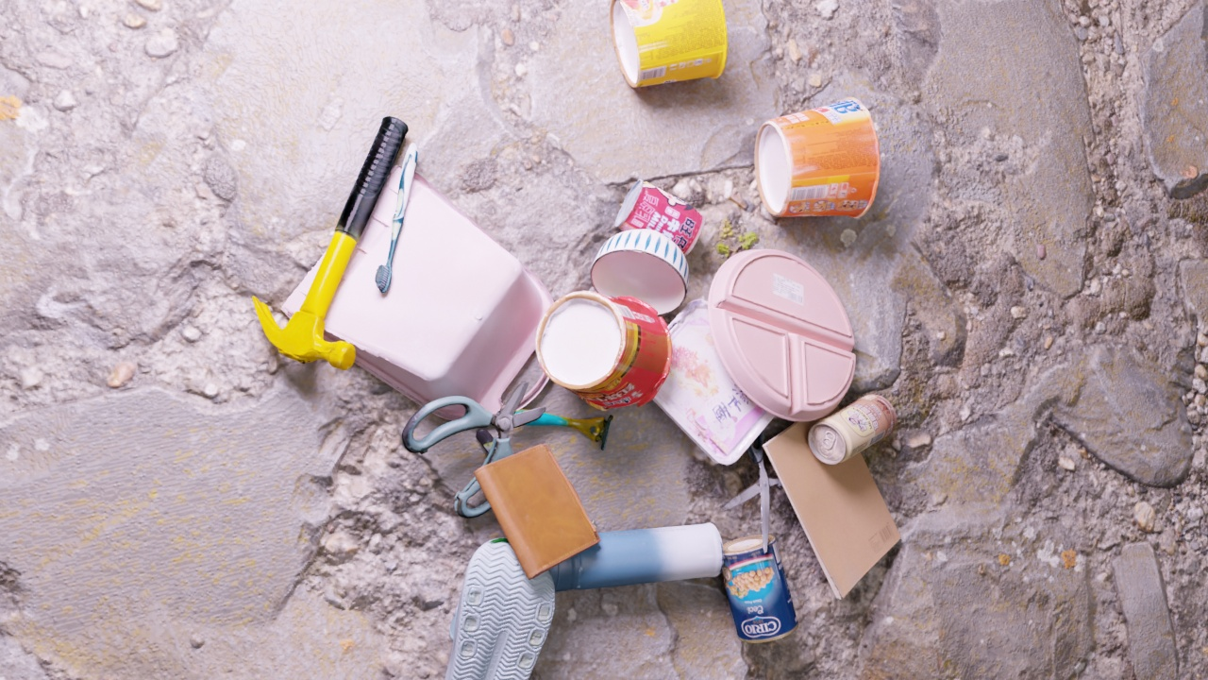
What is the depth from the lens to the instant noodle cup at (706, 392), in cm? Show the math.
Opposite edges: (669, 324), (745, 453)
Physical span across the view ≈ 18.4 cm
Span in pixels = √((745 - 669)² + (453 - 324)²) = 150 px
Focal length ≈ 870 px
Distance from the camera = focal length × physical span / span in pixels = 870 × 18.4 / 150 = 106.7 cm
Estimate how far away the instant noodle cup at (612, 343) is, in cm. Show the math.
Opposite edges: (535, 350), (671, 350)
Physical span across the view ≈ 15.3 cm
Span in pixels = 671 - 535 = 136 px
Distance from the camera = focal length × physical span / span in pixels = 870 × 15.3 / 136 = 97.9 cm
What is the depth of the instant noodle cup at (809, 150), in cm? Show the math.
Opposite edges: (754, 157), (880, 157)
Physical span across the view ≈ 15.8 cm
Span in pixels = 880 - 754 = 126 px
Distance from the camera = focal length × physical span / span in pixels = 870 × 15.8 / 126 = 109.1 cm
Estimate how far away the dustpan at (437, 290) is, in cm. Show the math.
Opposite edges: (355, 247), (533, 360)
Physical span across the view ≈ 24.6 cm
Span in pixels = √((533 - 355)² + (360 - 247)²) = 211 px
Distance from the camera = focal length × physical span / span in pixels = 870 × 24.6 / 211 = 101.4 cm
